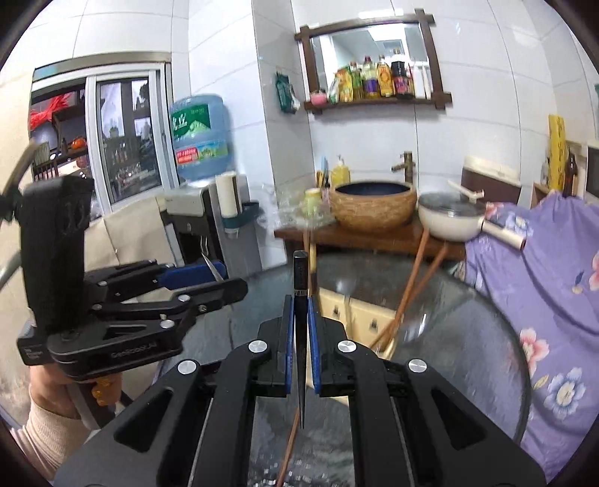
In this photo, of the black chopstick at 300,299 and the box at 359,318, the more distant one is the box.
The camera is separated from the surface at 232,177 by 86cm.
Measured in 3D, the distance from the black chopstick at 300,299 to the box at 359,318 is 21cm.
The surface at 361,145 and the surface at 230,98 are 71cm apart.
